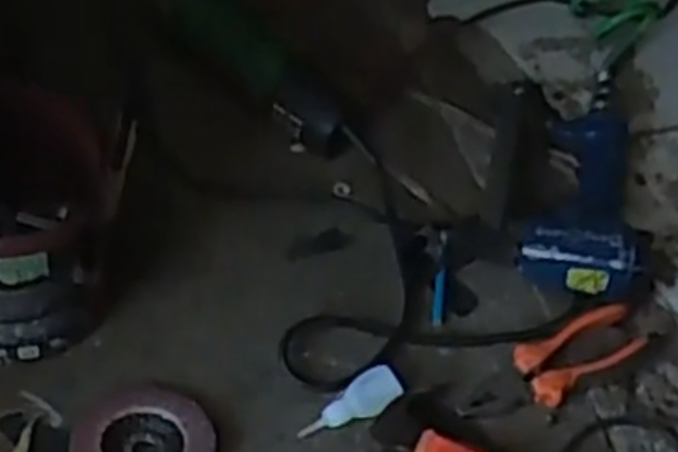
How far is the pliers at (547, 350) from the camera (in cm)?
79.2
